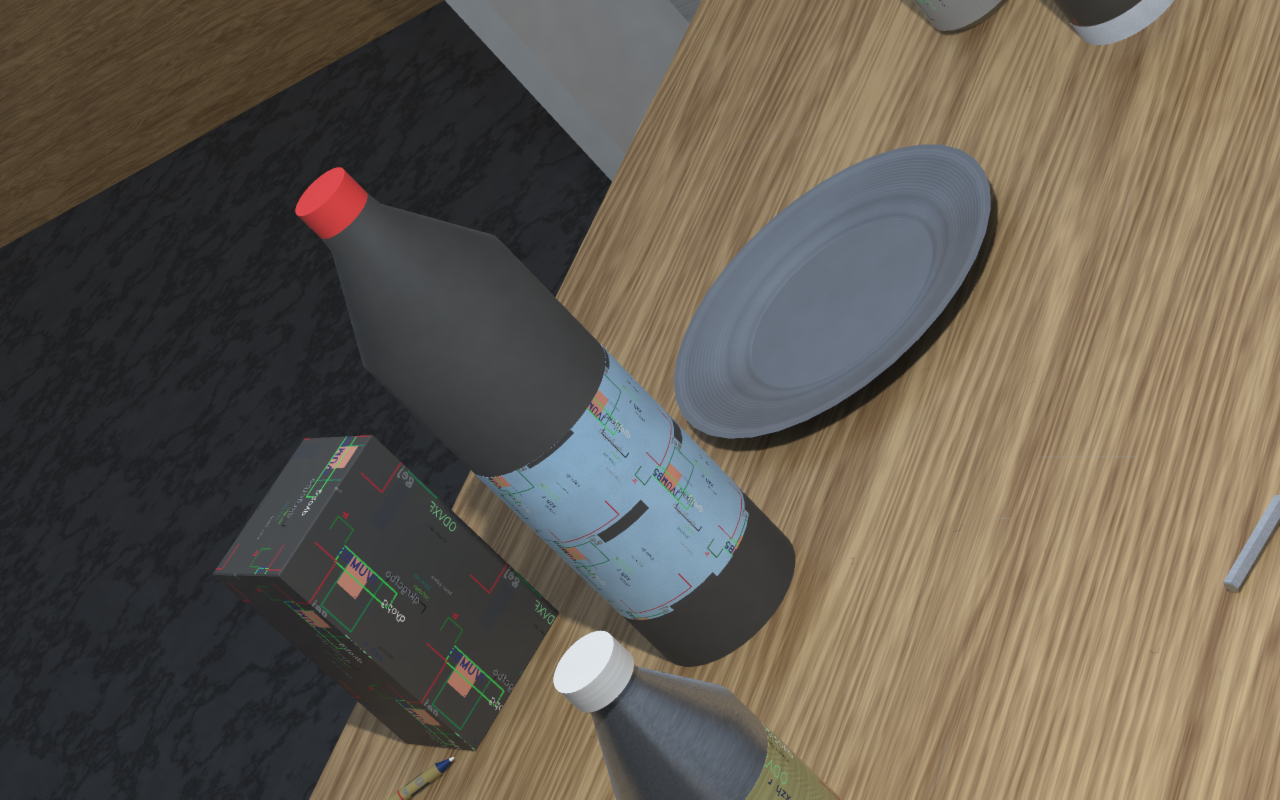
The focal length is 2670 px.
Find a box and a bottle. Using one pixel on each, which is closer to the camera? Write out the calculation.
Box: pixel (388, 592), depth ≈ 139.7 cm
Bottle: pixel (553, 424), depth ≈ 125.7 cm
Depths: 125.7 < 139.7
Closer: bottle
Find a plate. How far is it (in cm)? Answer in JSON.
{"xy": [832, 291], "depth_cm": 150.0}
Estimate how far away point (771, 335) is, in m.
1.511
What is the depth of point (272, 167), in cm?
489.8
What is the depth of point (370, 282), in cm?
122.8
